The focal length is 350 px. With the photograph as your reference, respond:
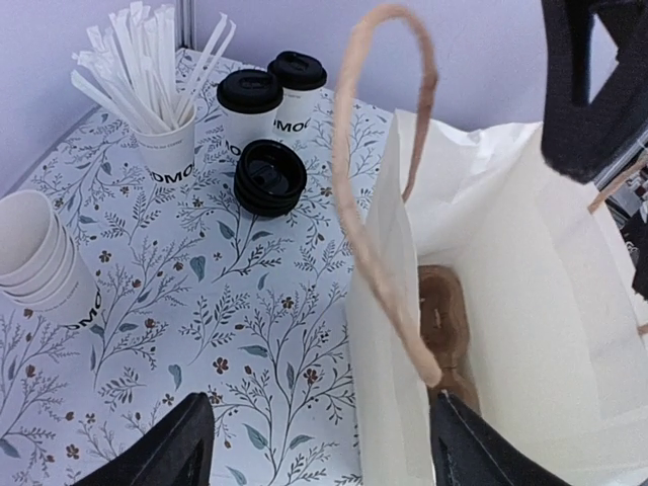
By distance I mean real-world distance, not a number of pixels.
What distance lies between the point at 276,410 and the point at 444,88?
2.078ft

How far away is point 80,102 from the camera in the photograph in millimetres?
489

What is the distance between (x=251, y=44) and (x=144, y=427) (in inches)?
28.81

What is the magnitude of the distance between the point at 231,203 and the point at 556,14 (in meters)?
0.428

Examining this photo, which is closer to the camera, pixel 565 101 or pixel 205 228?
pixel 565 101

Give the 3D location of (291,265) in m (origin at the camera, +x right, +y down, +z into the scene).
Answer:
(-0.036, 0.033, 0.418)

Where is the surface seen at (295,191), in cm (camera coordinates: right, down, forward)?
(-3.2, -5.7, 41.8)

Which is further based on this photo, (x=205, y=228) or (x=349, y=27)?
(x=349, y=27)

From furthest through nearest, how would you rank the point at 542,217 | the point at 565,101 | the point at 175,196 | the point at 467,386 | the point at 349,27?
the point at 349,27, the point at 175,196, the point at 467,386, the point at 542,217, the point at 565,101

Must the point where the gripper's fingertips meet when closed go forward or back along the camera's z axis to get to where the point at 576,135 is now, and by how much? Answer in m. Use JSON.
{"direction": "back", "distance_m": 0.034}

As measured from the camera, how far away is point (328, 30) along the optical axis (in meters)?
0.600

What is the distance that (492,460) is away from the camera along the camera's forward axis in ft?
0.183

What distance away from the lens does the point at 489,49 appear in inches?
20.69

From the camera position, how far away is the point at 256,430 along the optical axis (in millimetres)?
307

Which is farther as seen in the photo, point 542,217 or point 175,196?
point 175,196

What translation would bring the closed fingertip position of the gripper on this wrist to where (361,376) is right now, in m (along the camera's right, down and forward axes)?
(0.039, 0.079, 0.216)

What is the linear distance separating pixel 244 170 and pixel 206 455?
1.136 feet

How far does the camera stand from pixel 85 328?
0.321 meters

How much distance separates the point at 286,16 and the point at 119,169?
1.450 feet

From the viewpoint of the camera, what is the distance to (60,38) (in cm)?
37.8

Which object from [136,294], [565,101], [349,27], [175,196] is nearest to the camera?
[565,101]

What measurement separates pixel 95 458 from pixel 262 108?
44.3 centimetres

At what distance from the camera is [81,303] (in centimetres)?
28.2

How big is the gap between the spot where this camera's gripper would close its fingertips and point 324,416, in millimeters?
269

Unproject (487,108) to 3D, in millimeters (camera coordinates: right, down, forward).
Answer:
(343, -267, 622)

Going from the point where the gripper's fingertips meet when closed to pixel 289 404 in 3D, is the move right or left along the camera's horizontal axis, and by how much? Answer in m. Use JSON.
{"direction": "left", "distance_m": 0.033}

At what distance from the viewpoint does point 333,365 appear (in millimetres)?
360
